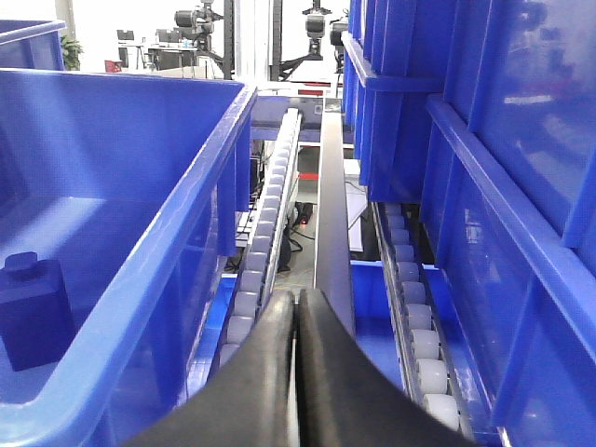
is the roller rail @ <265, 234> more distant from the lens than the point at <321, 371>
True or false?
true

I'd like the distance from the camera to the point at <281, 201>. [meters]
0.666 m

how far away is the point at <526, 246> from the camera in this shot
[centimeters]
26.9 cm

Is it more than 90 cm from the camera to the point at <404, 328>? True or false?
false

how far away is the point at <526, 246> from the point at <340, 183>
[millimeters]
394 mm

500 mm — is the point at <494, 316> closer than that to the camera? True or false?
true

